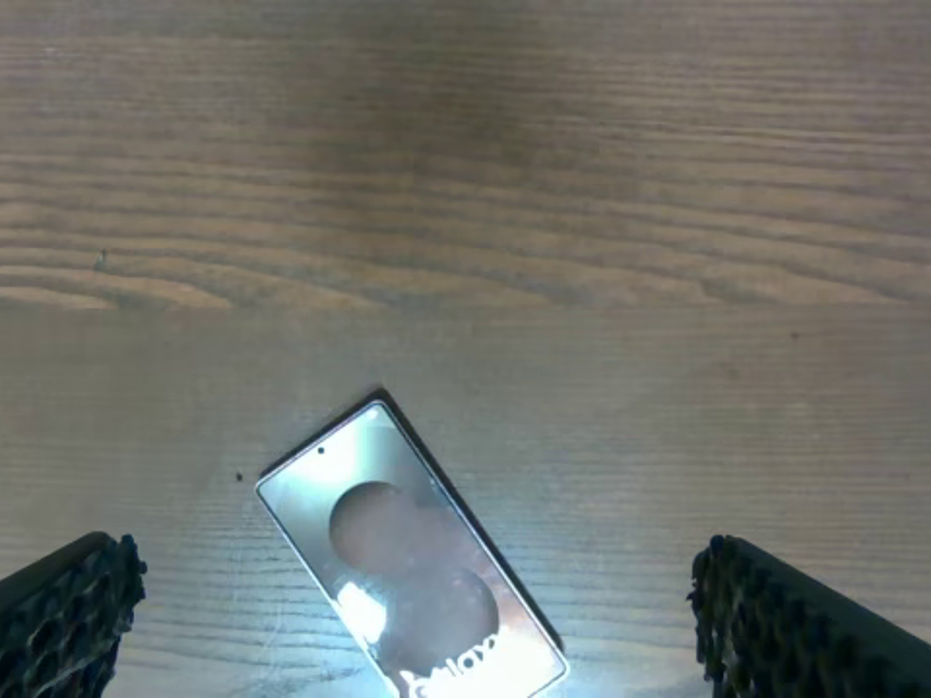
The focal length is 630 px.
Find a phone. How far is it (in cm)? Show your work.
Location: (433, 607)
Opposite edges: (344, 620), (478, 528)
Apparent span = √((478 - 344)² + (620 - 528)²) = 163 px
True span ≈ 7.9 cm
Distance from the camera = focal length · true span / apparent span = 630 · 7.9 / 163 = 30.5 cm
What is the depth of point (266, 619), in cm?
31.1
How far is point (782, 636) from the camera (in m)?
0.080
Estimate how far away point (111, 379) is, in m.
0.315
